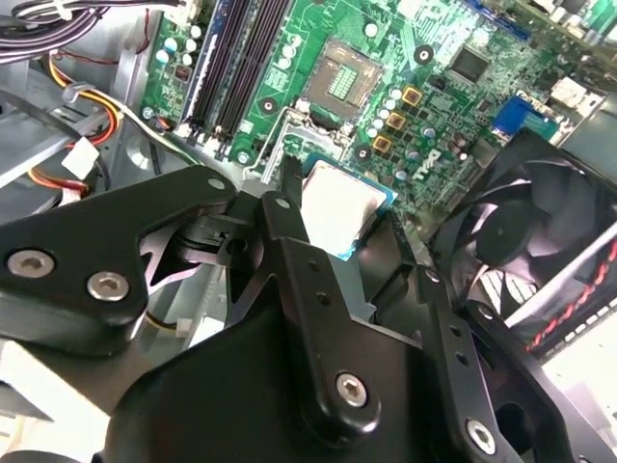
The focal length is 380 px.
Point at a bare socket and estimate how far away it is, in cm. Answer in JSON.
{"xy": [342, 76], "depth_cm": 24.8}
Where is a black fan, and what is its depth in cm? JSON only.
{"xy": [525, 242], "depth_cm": 18.0}
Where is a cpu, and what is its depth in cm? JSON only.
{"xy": [342, 206], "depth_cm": 14.9}
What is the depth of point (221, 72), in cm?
24.5
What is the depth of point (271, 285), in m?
0.089
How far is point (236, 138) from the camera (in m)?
0.276
